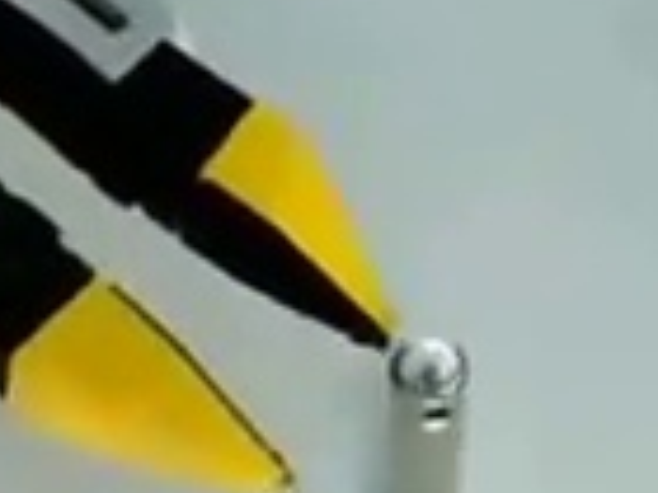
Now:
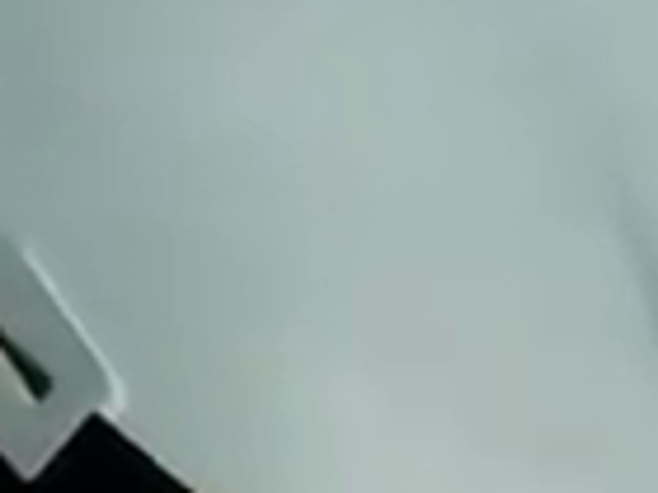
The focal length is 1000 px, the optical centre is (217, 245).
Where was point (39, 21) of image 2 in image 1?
out of view
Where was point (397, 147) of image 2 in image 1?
[493, 15]
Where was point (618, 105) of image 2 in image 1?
out of view
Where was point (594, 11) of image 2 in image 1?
out of view
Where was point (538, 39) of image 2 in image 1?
out of view
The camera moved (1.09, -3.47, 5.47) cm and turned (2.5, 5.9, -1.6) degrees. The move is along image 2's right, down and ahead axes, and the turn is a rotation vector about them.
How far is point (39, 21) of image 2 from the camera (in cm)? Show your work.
Same point in image 1: out of view, so can't triangulate
Estimated depth ≈ 36.1 cm
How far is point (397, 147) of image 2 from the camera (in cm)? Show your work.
Same point in image 1: (493, 15)
Lens distortion: too large to triangulate
Estimated depth ≈ 29.5 cm
